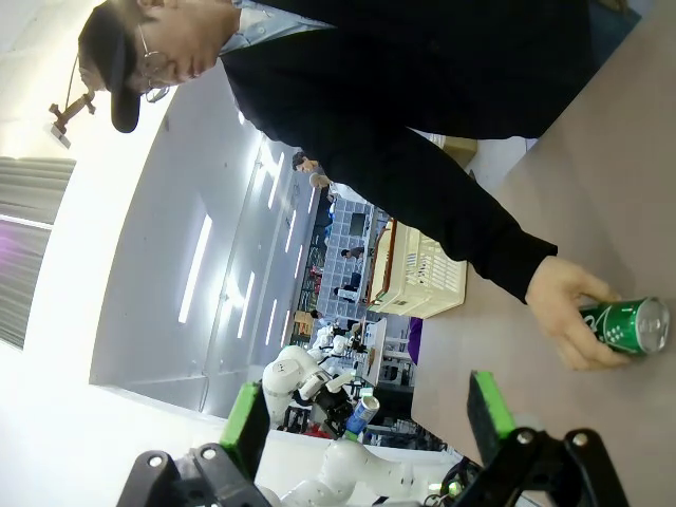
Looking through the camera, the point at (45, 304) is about 1.84 meters away.
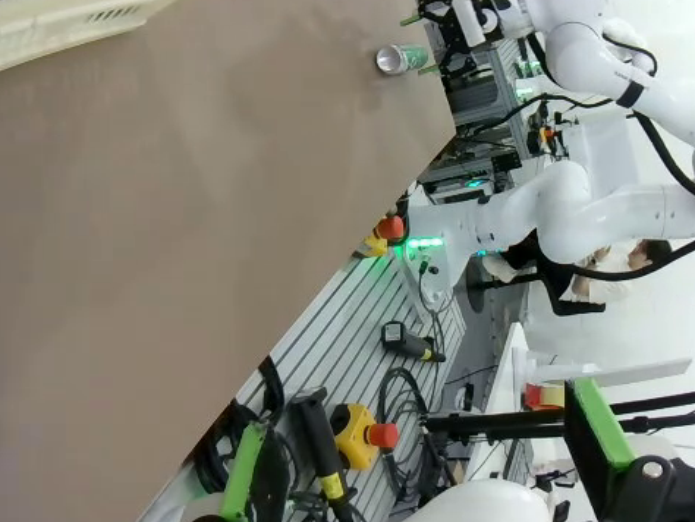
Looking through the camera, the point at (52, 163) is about 0.35 meters away.
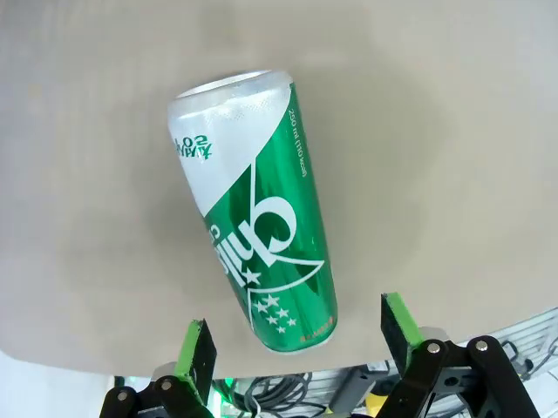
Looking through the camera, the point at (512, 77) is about 0.13 meters away.
